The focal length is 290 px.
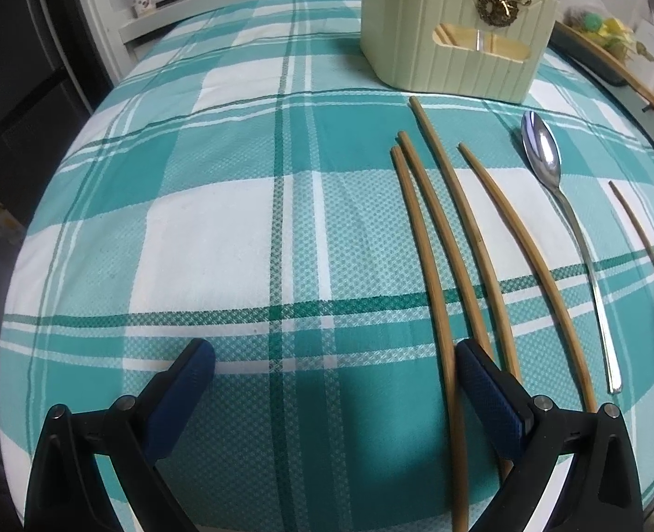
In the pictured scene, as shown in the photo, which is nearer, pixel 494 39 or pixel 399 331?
pixel 399 331

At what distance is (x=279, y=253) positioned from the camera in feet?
0.424

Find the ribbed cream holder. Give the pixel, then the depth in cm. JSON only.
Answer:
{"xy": [454, 32], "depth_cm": 14.3}

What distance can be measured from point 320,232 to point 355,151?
0.060 m

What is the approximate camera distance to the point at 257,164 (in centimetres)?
15.7

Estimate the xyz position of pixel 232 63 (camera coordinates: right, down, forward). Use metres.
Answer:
(-0.101, -0.212, 0.234)

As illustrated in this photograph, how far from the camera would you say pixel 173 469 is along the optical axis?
0.085 metres

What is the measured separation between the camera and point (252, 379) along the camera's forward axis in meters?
0.104

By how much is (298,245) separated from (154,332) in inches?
3.16

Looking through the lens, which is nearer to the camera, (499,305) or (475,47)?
(499,305)

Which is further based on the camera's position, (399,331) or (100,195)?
(100,195)

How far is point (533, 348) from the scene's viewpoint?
10.2 cm

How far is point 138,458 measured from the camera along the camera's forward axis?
4.4 centimetres

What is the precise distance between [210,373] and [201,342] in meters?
0.013

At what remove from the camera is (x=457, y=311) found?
0.114 m

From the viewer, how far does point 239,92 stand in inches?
7.89

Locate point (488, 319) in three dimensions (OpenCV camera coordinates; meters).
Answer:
(0.072, 0.024, 0.111)

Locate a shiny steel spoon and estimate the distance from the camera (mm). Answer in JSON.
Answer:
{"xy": [542, 152], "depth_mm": 142}

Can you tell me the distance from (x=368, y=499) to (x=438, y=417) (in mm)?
43
